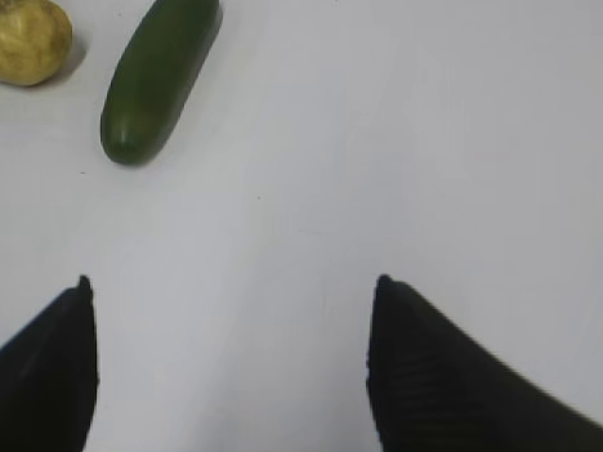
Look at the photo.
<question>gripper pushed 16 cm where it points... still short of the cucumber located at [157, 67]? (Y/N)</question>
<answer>Y</answer>
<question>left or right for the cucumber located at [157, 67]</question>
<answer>Left, judging by the image.</answer>
